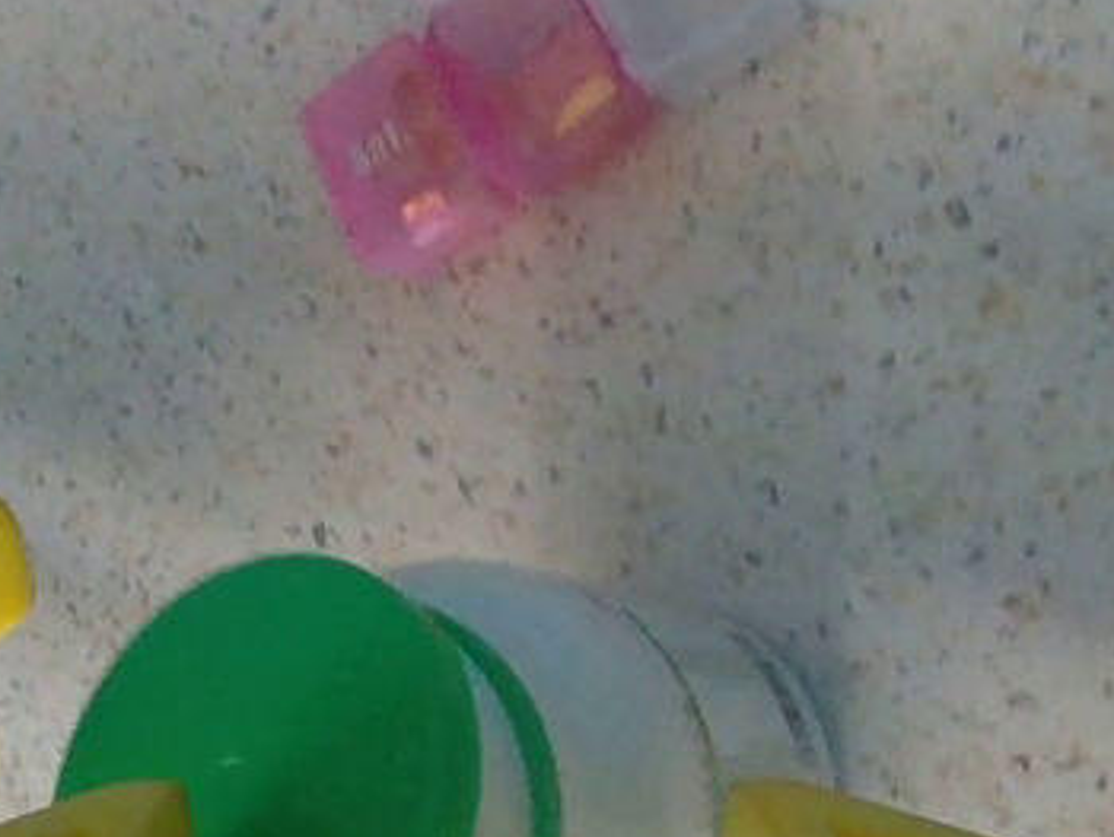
Cropping slivers off the image's upper edge, which object is lost sooner, the pink vial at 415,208 or the green cap at 294,689? the pink vial
After rotating the image 180 degrees, would the bottle at 456,768 be shown lower than the pink vial? no
